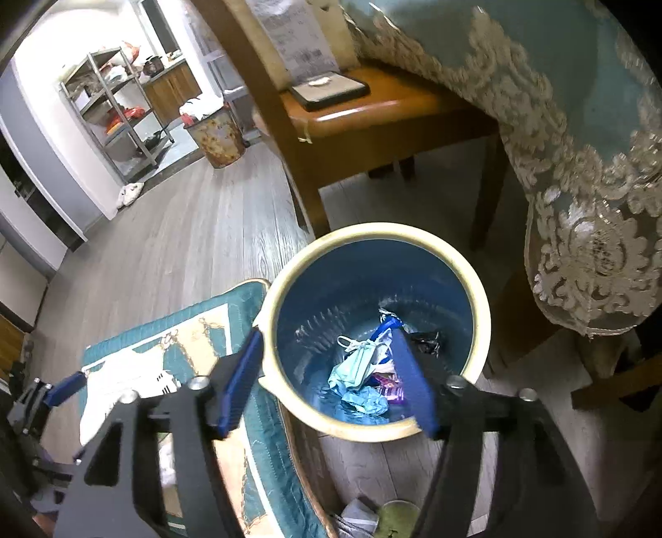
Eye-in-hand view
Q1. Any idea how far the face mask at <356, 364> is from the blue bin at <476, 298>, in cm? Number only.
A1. 22.5

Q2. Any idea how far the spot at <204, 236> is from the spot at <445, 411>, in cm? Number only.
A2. 95.4

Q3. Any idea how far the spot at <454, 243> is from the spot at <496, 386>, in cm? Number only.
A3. 36.2

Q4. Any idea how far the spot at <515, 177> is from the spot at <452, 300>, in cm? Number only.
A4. 69.3

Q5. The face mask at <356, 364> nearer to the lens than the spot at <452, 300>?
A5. No

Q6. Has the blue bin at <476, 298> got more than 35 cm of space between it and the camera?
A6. No

